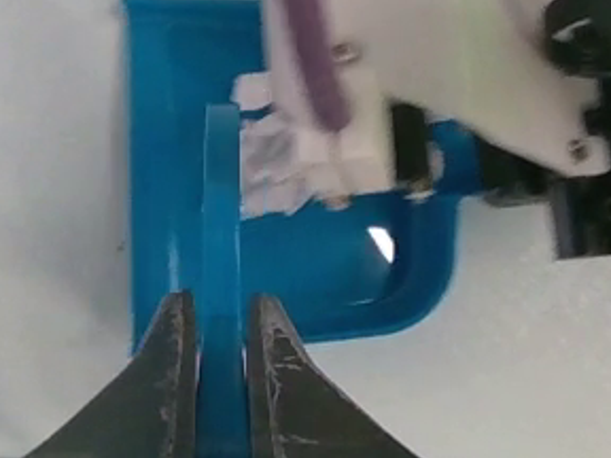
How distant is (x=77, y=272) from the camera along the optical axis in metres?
0.29

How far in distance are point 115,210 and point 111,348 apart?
1.94 inches

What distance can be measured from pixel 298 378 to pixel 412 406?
0.718ft

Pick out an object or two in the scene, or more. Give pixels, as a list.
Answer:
- thin blue sweeper blade (221,185)

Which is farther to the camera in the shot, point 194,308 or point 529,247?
point 529,247

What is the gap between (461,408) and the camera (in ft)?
1.03

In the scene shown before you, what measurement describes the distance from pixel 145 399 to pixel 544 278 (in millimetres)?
253

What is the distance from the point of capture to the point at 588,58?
176mm

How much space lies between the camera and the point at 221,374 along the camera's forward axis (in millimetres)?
105

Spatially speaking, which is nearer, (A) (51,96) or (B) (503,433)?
(A) (51,96)

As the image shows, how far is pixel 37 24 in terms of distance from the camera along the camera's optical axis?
0.29m

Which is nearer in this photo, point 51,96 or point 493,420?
point 51,96

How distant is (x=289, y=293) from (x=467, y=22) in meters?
0.15

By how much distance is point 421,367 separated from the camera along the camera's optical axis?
12.32 inches

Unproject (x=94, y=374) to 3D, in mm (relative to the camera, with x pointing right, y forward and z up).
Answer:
(-75, 291, -52)

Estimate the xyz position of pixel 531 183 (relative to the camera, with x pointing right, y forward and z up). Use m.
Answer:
(0.054, 0.205, 0.011)

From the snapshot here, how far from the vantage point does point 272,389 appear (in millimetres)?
98

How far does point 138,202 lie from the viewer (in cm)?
29.1
